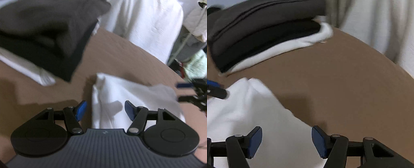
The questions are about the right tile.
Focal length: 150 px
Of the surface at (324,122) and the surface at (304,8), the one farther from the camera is the surface at (304,8).
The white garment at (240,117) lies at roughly 214mm from the camera.
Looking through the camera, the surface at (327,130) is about 251mm away.
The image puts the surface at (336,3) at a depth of 1000mm.
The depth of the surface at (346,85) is 344mm.
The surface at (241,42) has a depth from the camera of 311mm.
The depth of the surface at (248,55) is 340mm.
